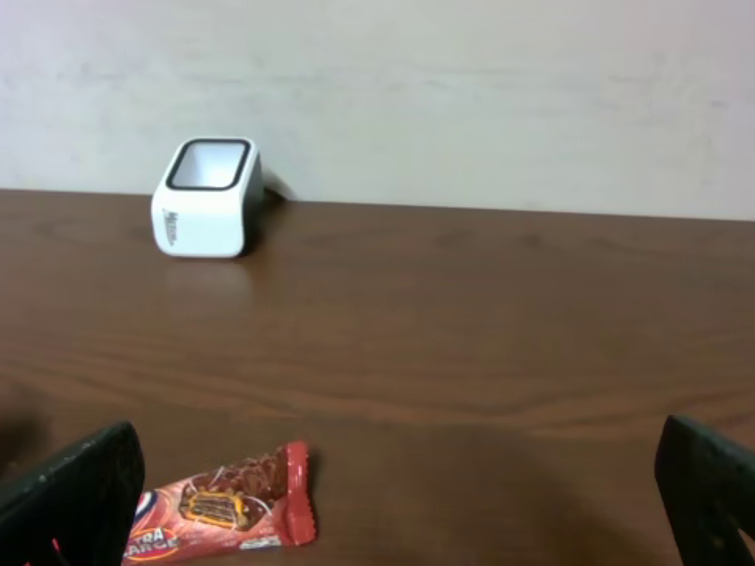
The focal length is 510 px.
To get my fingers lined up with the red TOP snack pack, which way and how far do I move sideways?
Just about 7.8 cm left.
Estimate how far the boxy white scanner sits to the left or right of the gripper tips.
Something like 17.4 cm left.
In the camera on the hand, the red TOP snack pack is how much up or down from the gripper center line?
Looks like 13.1 cm down.
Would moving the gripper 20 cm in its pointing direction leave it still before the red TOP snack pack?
No.
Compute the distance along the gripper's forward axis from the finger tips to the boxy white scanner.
Roughly 38.7 cm.
